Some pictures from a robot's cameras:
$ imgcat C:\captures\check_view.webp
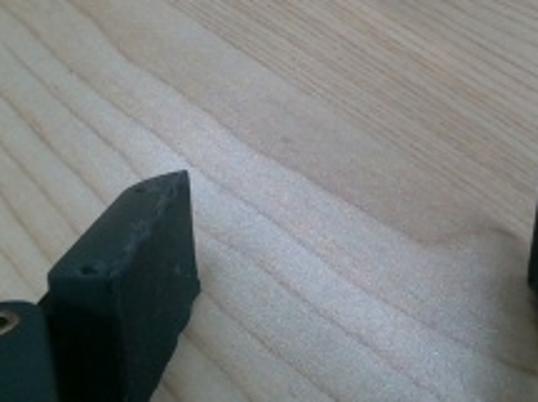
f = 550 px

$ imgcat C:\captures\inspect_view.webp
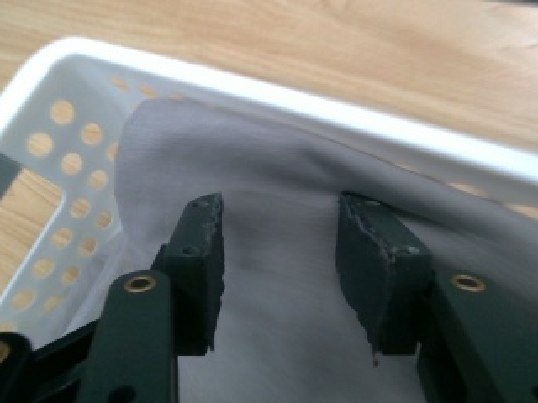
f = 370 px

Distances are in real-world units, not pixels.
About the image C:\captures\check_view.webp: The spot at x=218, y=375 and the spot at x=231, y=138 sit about five centimetres from each other.
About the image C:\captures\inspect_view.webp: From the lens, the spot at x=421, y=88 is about seventeen centimetres away.
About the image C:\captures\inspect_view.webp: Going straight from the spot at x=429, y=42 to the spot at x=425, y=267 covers fourteen centimetres.
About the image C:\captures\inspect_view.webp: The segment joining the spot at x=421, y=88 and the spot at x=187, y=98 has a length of eleven centimetres.
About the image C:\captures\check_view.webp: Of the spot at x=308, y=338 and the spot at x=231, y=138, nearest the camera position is the spot at x=308, y=338.
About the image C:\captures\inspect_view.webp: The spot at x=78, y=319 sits sixteen centimetres from the camera.
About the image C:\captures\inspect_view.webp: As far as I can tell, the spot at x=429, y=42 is seventeen centimetres from the camera.
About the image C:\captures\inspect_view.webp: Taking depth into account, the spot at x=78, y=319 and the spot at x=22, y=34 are twenty-two centimetres apart.
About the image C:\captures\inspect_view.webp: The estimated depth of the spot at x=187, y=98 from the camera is ten centimetres.
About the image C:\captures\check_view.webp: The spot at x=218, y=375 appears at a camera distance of ten centimetres.
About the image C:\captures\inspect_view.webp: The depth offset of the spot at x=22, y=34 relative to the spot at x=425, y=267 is eighteen centimetres.
